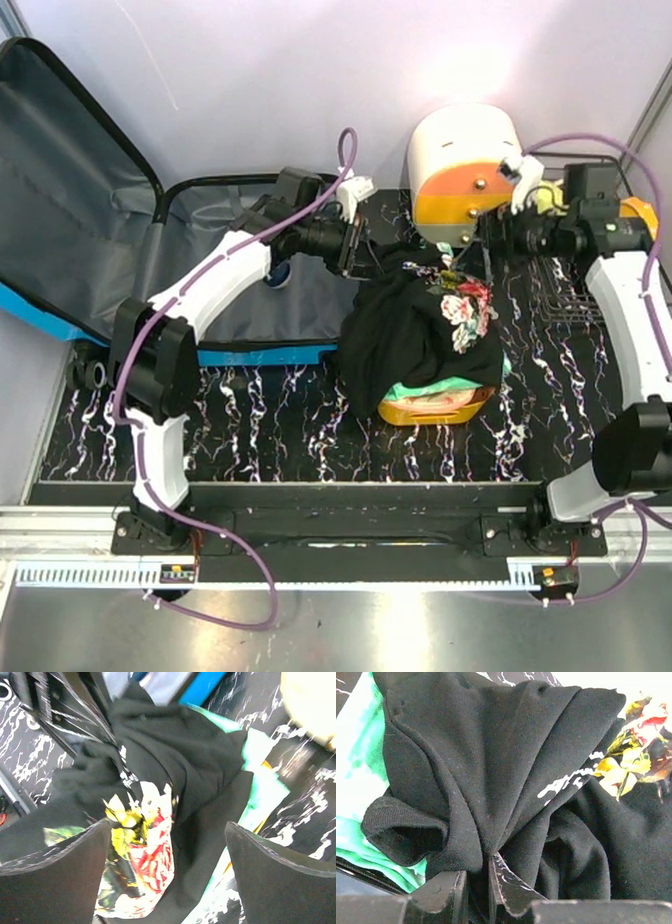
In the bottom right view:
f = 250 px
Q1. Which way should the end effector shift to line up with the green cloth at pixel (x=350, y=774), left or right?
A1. left

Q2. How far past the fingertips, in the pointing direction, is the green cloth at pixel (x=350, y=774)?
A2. 1.5 inches

